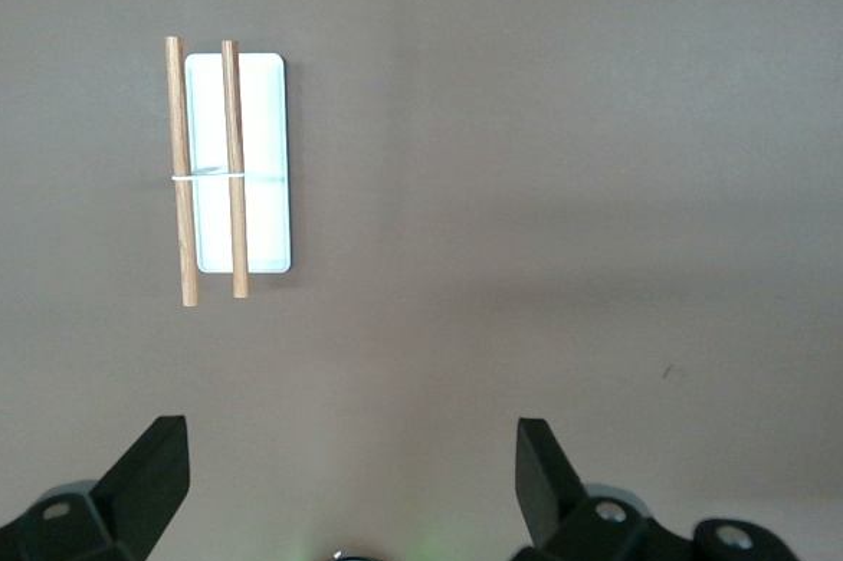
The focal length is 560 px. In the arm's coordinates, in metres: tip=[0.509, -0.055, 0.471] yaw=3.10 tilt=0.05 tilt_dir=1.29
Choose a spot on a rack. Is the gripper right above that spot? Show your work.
Rack: pixel (232, 171)
Where the gripper would land: (383, 237)
Gap right in the image ≈ -0.136 m
Gap up in the image ≈ 0.079 m
Image right, in the arm's axes = (cos(yaw), sin(yaw)) = (cos(3.10), sin(3.10)) = (-0.999, 0.042)
Image up, in the arm's axes = (-sin(yaw), cos(yaw)) = (-0.042, -0.999)
Move = gap right · image right + gap up · image up = -0.136 · (-0.999, 0.042) + 0.079 · (-0.042, -0.999) = (0.133, -0.085) m
Goal = tip + move = (0.509, -0.055) + (0.133, -0.085) = (0.642, -0.140) m
Distance to move = √(0.133² + (-0.085)²) = 0.158 m
Lined up (within 0.02 m)? 0.158 ≥ 0.02, so no
